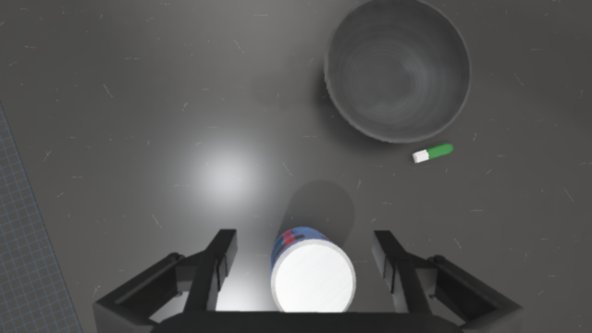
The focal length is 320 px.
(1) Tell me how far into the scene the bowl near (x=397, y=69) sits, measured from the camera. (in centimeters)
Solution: 40.9 cm
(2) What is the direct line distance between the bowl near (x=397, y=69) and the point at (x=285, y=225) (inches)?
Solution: 9.4 in
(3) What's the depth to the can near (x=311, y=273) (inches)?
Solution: 10.9 in
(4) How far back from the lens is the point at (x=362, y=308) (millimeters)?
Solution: 386 mm
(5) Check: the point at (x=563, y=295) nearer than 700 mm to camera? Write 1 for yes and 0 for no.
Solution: 1
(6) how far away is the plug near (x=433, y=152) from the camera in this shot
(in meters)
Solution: 0.394 m
